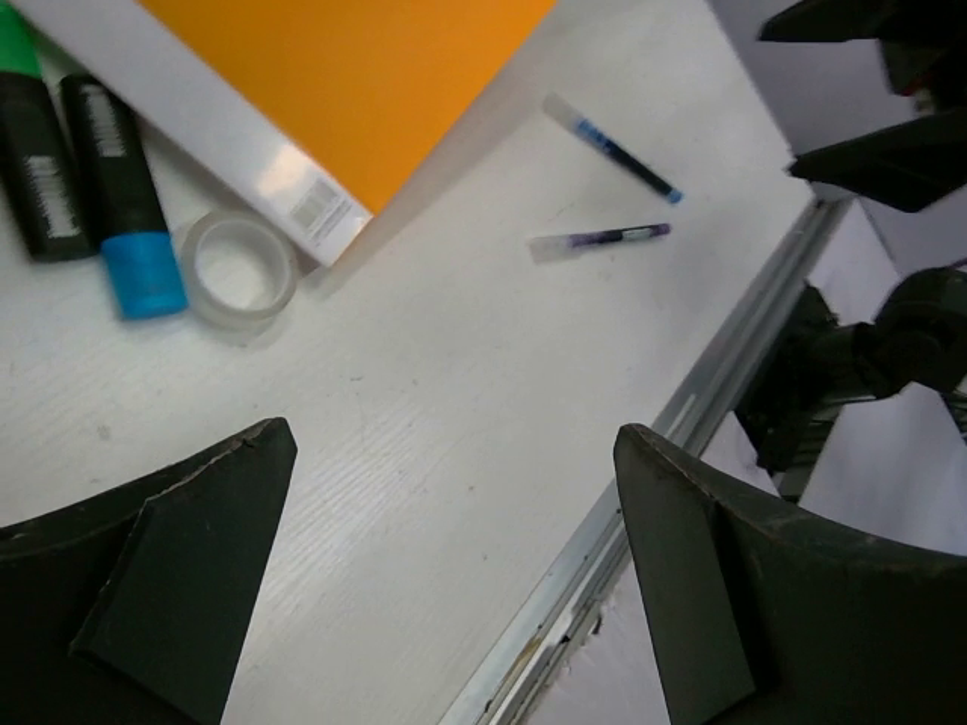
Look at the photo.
- Can you tell if your hand is to the right of the blue-capped highlighter at [114, 197]? Write 1 for yes and 0 for no.
- 1
- What lateral direction should the gripper take to approach the green-capped highlighter at [30, 166]?
- left
